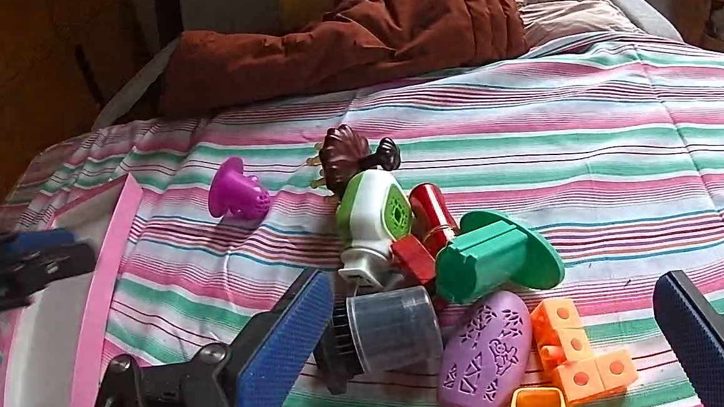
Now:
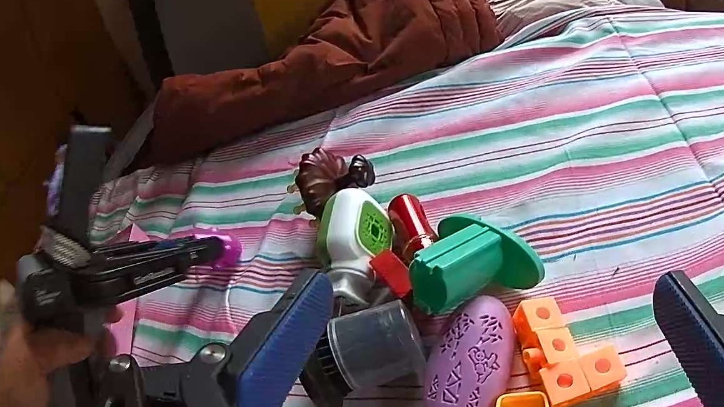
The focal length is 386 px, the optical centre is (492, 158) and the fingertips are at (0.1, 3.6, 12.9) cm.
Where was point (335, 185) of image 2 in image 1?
[358, 165]
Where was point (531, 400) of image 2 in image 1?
[545, 396]
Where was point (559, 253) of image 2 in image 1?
[575, 259]
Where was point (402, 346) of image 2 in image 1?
[422, 332]
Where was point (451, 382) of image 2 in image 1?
[470, 372]
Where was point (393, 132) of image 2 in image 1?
[416, 122]
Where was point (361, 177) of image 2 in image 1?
[387, 160]
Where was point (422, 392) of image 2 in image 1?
[436, 381]
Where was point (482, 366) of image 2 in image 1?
[502, 359]
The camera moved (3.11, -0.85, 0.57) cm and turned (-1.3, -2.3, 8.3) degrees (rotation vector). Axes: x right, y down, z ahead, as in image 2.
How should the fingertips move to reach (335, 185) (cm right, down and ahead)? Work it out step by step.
Match in image 1: (358, 165)
Lens distortion: too large to triangulate
Estimated depth ≈ 26.9 cm
Right of the camera ≈ -11.6 cm
Down from the camera ≈ 2.0 cm
Offset = (right, down, depth) - fingertips = (-11.6, 2.0, 26.9) - (0.1, 3.6, 12.9) = (-11.7, -1.6, 14.0) cm
Would the fingertips close on that exact spot? no
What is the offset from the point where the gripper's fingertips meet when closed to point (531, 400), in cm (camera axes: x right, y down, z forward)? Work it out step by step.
Match in image 1: (545, 396)
Lens distortion: too large to triangulate
Estimated depth ≈ 15.9 cm
Right of the camera ≈ 1.9 cm
Down from the camera ≈ 11.6 cm
Offset = (right, down, depth) - fingertips = (1.9, 11.6, 15.9) - (0.1, 3.6, 12.9) = (1.8, 8.0, 3.0) cm
Would the fingertips close on that exact spot? no
